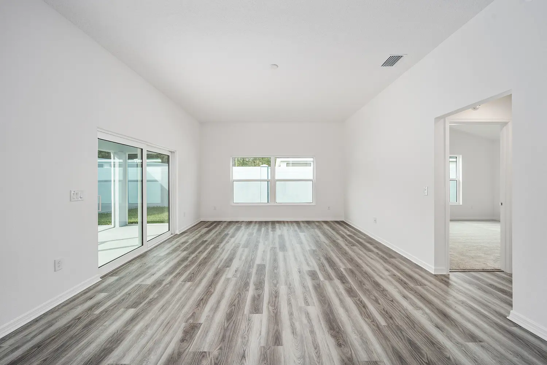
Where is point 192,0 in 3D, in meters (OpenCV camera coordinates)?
(-0.74, -1.67, 2.23)

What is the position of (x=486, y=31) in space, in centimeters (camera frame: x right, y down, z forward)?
(203, -144, 231)

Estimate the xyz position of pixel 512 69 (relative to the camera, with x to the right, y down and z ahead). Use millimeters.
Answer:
(2029, -956, 2055)

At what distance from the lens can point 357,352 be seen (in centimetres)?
166

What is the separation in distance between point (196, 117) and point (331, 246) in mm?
4705

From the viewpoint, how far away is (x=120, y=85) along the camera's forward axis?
333cm

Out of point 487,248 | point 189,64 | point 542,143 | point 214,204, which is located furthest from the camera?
point 214,204

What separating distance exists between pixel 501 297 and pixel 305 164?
5.27 meters

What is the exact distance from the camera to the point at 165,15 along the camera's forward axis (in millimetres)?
2422

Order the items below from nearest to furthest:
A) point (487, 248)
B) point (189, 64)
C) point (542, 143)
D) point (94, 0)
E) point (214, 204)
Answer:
point (542, 143)
point (94, 0)
point (189, 64)
point (487, 248)
point (214, 204)

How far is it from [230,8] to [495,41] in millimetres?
2482

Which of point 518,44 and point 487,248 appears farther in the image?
point 487,248

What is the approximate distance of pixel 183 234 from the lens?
535 centimetres

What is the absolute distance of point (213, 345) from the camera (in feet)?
5.67

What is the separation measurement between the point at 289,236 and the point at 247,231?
104 centimetres

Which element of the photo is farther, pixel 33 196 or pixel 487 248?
pixel 487 248

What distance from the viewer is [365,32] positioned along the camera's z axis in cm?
270

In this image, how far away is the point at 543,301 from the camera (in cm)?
182

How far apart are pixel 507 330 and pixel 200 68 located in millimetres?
4369

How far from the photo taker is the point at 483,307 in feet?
7.34

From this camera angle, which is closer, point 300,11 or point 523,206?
point 523,206

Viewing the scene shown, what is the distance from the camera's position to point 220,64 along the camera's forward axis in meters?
3.43

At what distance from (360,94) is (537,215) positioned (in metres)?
3.46
